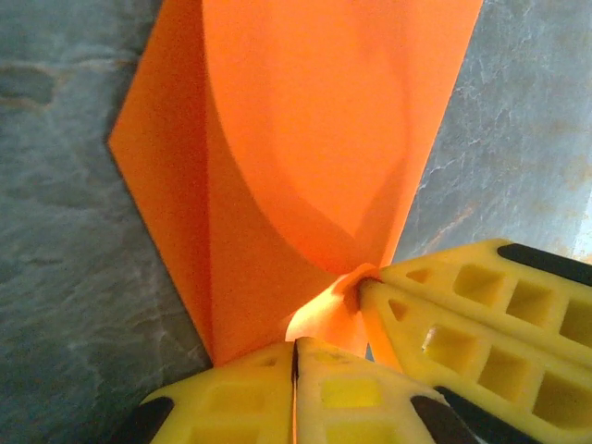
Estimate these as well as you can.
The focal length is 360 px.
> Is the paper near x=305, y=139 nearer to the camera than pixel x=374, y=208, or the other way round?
The closer one is the paper near x=305, y=139.
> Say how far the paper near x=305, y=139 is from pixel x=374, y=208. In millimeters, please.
About 37mm apart.
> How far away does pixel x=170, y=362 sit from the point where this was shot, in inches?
I'd say 2.7in.
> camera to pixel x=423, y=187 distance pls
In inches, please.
It's 5.1in away.
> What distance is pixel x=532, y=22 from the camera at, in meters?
The camera is 0.174m from pixel x=532, y=22.
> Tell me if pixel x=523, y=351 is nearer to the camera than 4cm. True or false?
False.
